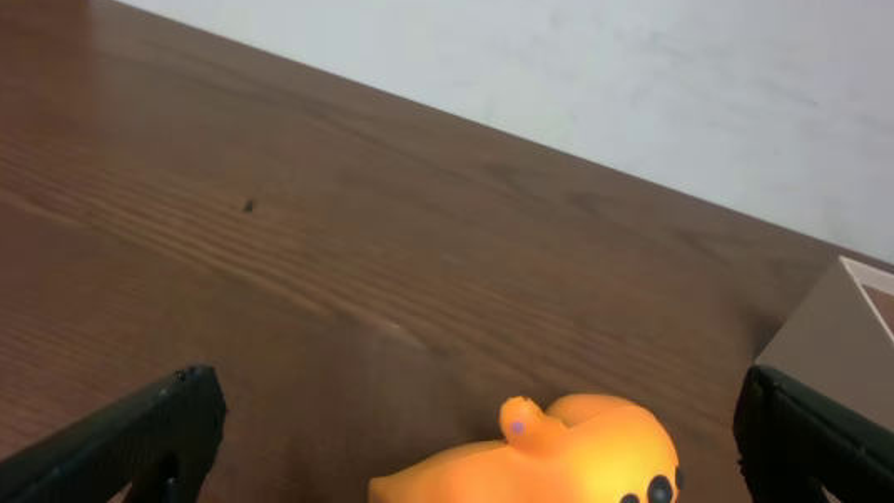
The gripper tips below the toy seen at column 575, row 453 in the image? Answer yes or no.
no
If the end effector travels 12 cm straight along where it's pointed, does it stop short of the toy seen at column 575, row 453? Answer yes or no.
no
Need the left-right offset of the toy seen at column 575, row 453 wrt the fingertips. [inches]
right by 1.6 in
